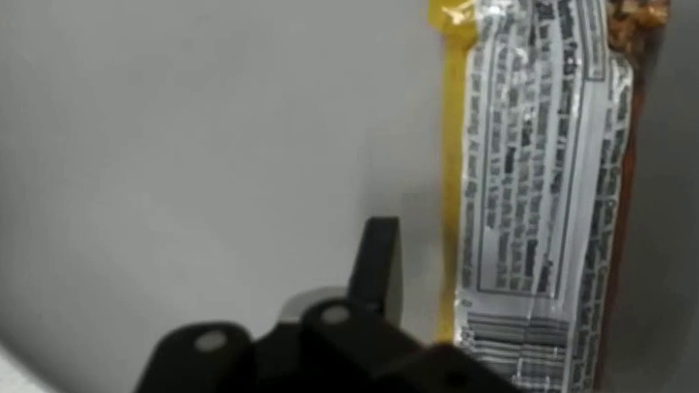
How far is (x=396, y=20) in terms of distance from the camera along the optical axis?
0.159 m

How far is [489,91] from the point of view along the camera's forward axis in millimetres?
138

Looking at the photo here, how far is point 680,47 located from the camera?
151mm

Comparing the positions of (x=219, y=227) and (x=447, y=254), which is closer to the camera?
(x=447, y=254)

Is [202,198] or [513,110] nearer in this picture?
[513,110]

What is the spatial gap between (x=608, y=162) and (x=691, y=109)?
36 millimetres

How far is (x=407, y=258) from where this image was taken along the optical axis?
0.187 meters

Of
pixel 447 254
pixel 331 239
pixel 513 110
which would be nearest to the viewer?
pixel 513 110

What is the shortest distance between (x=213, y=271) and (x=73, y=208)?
0.125 ft

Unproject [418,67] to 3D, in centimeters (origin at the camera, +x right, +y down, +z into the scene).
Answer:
(1.6, -3.0, 16.3)

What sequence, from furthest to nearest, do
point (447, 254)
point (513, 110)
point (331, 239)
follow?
point (331, 239)
point (447, 254)
point (513, 110)

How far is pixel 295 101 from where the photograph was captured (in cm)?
17.2

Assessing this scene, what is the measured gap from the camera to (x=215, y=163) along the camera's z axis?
0.599 feet

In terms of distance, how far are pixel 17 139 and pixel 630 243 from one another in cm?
15.5

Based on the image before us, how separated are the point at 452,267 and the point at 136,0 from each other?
94 millimetres

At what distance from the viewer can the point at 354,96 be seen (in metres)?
0.169

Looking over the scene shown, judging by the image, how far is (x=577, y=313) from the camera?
153mm

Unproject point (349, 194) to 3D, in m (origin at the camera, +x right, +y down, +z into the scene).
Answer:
(0.001, -0.001, 0.181)

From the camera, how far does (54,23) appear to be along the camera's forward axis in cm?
17.3

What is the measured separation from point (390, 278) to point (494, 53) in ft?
0.159

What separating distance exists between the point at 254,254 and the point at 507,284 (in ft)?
0.233

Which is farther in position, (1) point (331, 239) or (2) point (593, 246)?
(1) point (331, 239)

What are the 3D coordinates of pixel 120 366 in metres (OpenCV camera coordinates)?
(-0.061, 0.046, 0.208)
